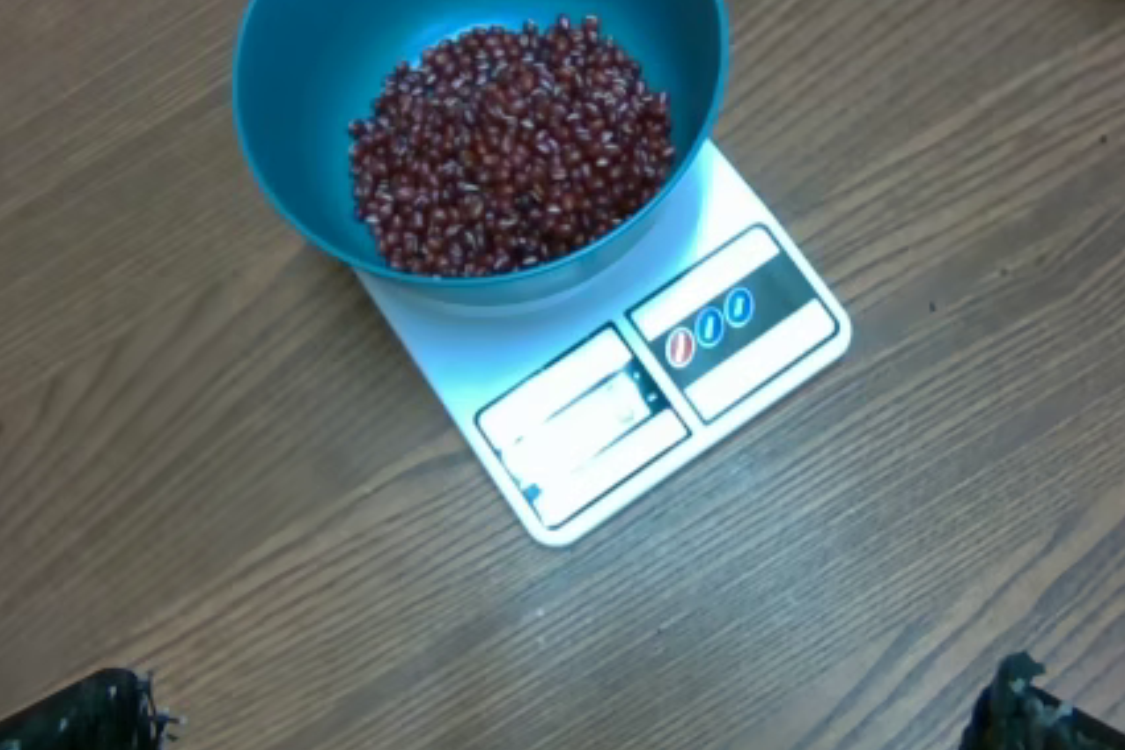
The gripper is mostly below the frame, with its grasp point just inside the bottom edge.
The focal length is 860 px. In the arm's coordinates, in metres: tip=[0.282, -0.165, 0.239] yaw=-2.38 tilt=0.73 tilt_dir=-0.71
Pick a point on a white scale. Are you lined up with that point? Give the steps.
White scale: at (603, 378)
Spot straight below the gripper: (624, 673)
Gap right in the image ≈ -0.008 m
Gap up in the image ≈ 0.112 m
Image right, in the arm's axes = (cos(yaw), sin(yaw)) = (cos(-2.38), sin(-2.38)) = (-0.724, -0.690)
Image up, in the arm's axes = (-sin(yaw), cos(yaw)) = (0.690, -0.724)
Move = gap right × image right + gap up × image up = -0.008 × (-0.724, -0.690) + 0.112 × (0.690, -0.724) = (0.083, -0.076) m
New position = tip + move = (0.282, -0.165) + (0.083, -0.076) = (0.365, -0.241) m
Distance to move = √(0.083² + (-0.076)²) = 0.113 m
Lined up (within 0.02 m)? 0.113 ≥ 0.02, so no
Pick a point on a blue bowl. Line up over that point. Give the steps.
Blue bowl: at (363, 1)
Spot straight below the gripper: (624, 673)
Gap right in the image ≈ -0.099 m
Gap up in the image ≈ 0.252 m
Image right, in the arm's axes = (cos(yaw), sin(yaw)) = (cos(-2.38), sin(-2.38)) = (-0.724, -0.690)
Image up, in the arm's axes = (-sin(yaw), cos(yaw)) = (0.690, -0.724)
Move = gap right × image right + gap up × image up = -0.099 × (-0.724, -0.690) + 0.252 × (0.690, -0.724) = (0.246, -0.114) m
New position = tip + move = (0.282, -0.165) + (0.246, -0.114) = (0.528, -0.279) m
Distance to move = √(0.246² + (-0.114)²) = 0.271 m
Lined up before moving (within 0.02 m)? 0.271 ≥ 0.02, so no
